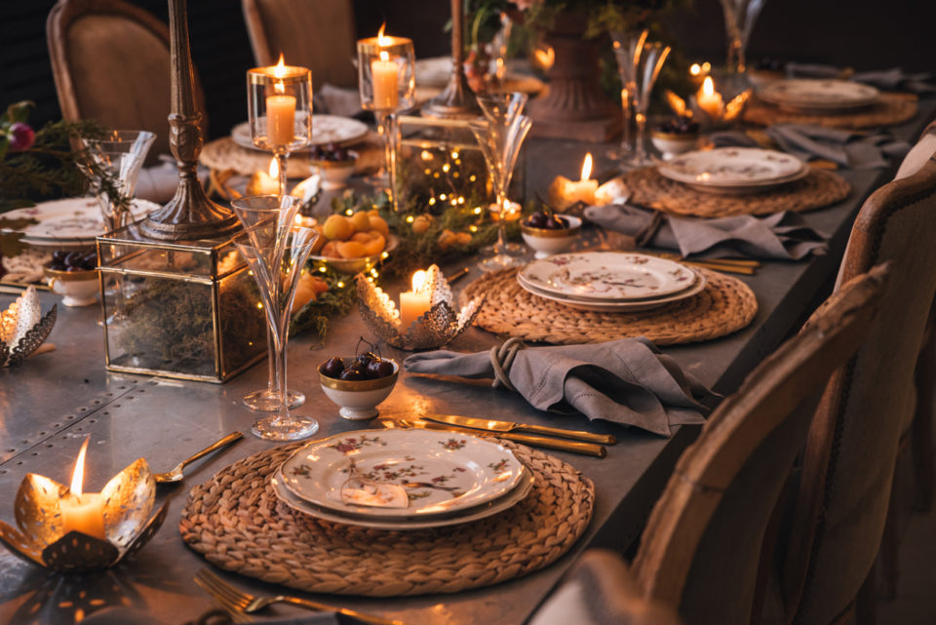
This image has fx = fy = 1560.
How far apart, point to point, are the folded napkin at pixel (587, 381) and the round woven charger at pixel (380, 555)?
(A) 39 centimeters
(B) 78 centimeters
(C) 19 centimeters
A

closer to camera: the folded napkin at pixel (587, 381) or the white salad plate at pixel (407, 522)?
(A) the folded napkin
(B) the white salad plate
B

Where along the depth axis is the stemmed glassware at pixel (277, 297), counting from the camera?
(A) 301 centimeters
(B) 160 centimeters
B

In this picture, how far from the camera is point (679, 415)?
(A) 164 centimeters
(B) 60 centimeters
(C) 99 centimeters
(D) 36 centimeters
A

